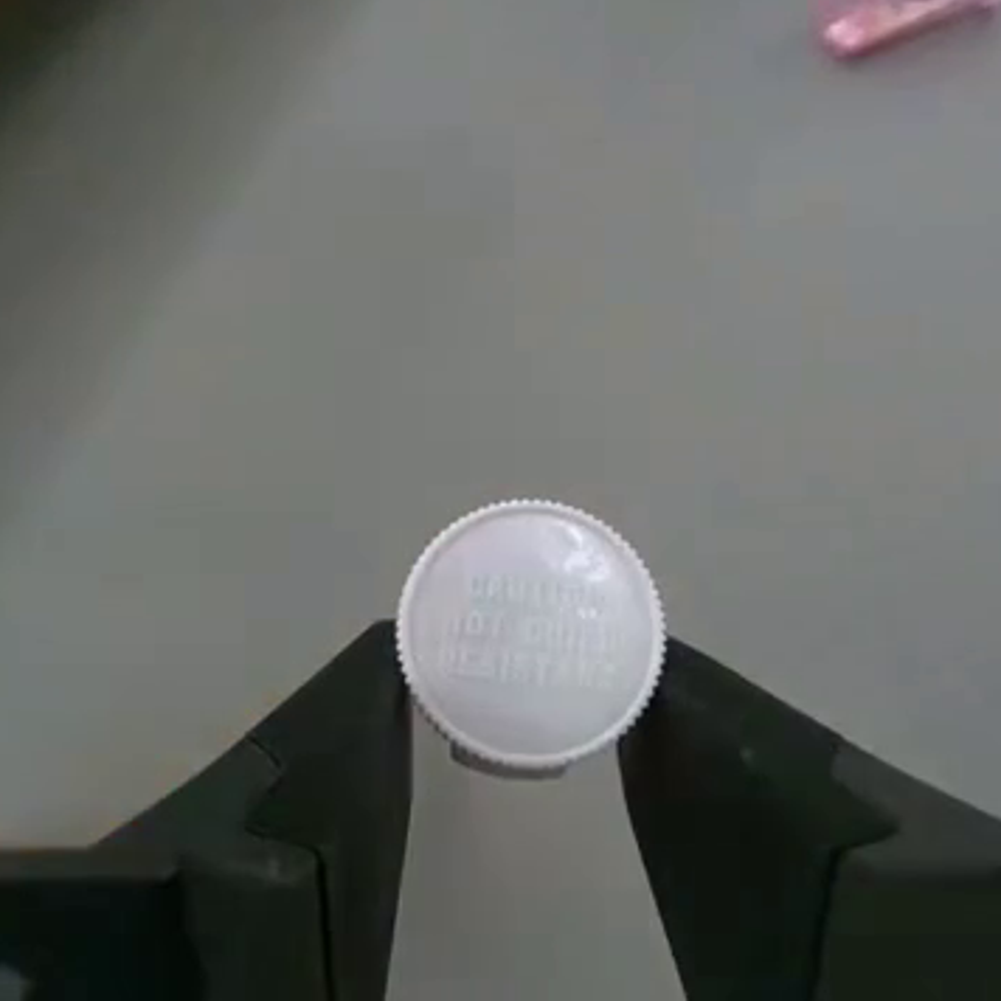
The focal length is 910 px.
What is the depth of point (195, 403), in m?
0.198
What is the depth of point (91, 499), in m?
0.188
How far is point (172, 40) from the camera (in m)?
0.242
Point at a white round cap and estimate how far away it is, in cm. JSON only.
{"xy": [530, 634], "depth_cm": 8.5}
